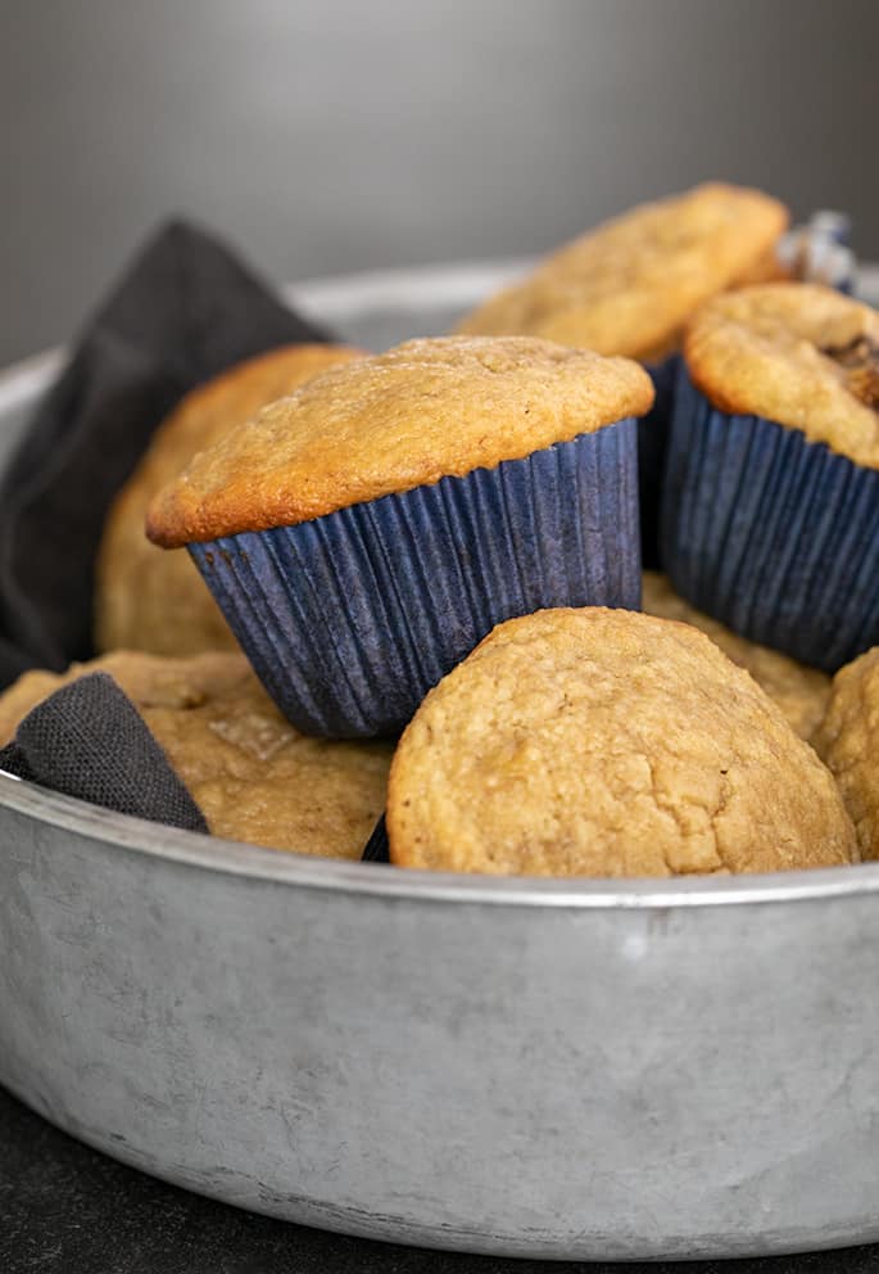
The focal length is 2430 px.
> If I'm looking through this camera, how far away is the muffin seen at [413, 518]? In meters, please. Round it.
I'd estimate 0.35 meters.
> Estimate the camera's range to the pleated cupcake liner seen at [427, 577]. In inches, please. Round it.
Approximately 14 inches.
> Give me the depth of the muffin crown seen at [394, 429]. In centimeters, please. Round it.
Approximately 35 centimeters.
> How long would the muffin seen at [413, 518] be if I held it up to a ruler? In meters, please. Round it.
0.07 meters end to end.
